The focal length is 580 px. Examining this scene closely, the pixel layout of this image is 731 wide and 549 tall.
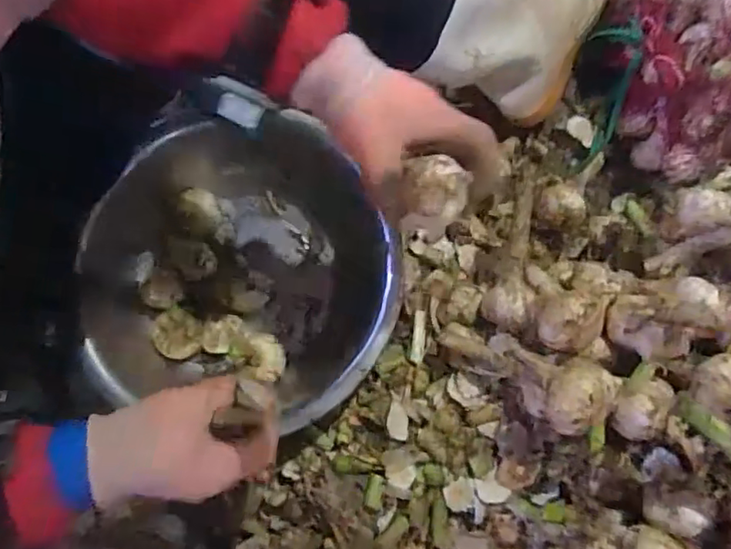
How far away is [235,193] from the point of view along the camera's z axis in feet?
2.044

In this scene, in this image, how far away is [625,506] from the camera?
526 mm

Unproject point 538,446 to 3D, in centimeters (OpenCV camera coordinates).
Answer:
(16.3, 16.3, 56.3)

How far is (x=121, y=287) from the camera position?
58.4cm

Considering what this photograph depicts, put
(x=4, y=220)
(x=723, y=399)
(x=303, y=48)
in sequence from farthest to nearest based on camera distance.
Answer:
1. (x=4, y=220)
2. (x=723, y=399)
3. (x=303, y=48)

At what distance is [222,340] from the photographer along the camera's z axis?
22.09 inches

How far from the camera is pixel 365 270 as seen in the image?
2.026 feet

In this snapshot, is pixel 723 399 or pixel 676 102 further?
pixel 676 102

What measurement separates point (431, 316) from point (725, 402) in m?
0.258

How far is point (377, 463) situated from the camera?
21.28 inches

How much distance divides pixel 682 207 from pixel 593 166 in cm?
17.0

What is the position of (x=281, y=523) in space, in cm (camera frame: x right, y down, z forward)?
(-8.5, 25.0, 57.9)

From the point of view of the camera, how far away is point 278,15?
0.354 m

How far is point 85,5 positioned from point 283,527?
486 mm

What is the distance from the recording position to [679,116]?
2.120 feet

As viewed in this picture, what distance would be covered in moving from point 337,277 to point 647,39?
1.368 feet

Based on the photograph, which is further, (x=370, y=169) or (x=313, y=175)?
(x=313, y=175)

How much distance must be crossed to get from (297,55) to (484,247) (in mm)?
364

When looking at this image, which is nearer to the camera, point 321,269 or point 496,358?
point 496,358

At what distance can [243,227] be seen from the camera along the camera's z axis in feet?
2.042

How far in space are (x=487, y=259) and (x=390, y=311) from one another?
0.567 ft

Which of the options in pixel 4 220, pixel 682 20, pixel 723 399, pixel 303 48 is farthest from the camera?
pixel 682 20

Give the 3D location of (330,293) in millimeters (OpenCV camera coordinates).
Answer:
(-37, 20, 611)
